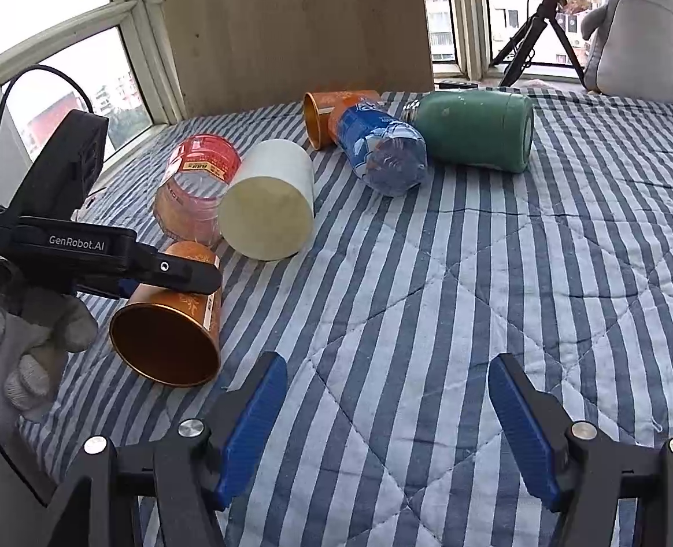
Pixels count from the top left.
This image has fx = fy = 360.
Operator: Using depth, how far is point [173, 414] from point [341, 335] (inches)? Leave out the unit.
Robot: 4.8
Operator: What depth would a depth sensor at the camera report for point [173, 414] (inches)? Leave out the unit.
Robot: 7.9
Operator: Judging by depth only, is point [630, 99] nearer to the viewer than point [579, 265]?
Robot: No.
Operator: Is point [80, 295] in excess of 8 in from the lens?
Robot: Yes.
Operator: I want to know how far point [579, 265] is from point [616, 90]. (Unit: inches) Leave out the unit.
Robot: 17.6
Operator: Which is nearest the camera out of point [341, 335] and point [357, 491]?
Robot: point [357, 491]
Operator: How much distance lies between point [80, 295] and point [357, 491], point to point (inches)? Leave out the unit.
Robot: 14.4
